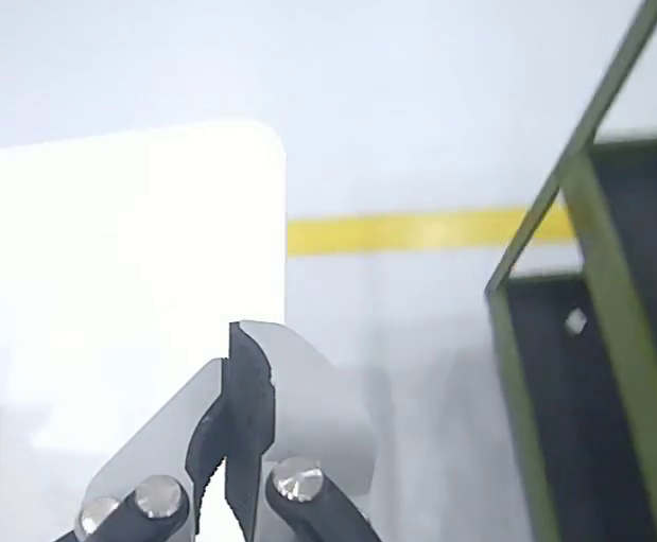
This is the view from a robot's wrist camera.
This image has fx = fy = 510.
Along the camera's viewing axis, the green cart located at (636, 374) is fifty-five centimetres out.
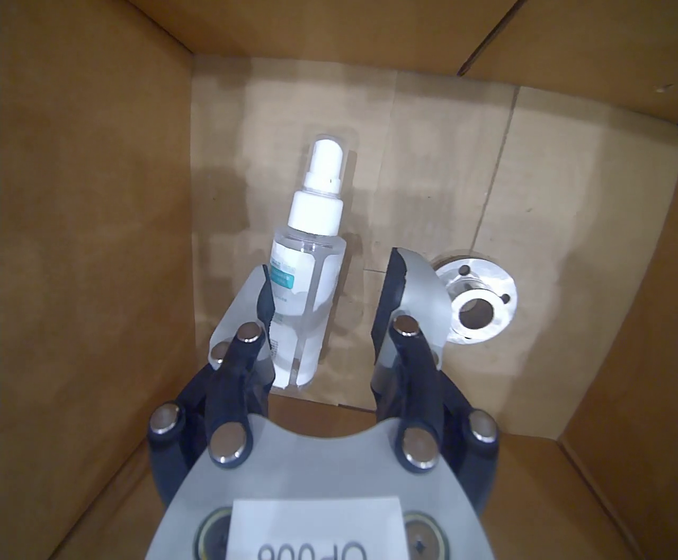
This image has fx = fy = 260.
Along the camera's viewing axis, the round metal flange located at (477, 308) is fifteen centimetres out.
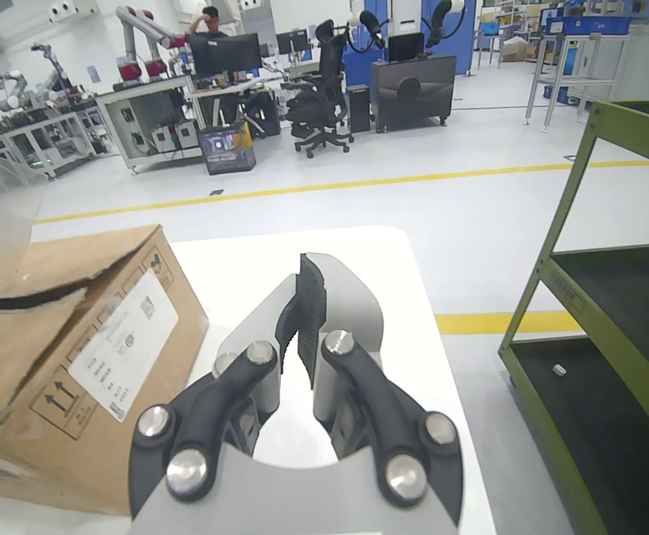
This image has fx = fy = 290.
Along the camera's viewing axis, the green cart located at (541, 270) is sixty-seven centimetres out.
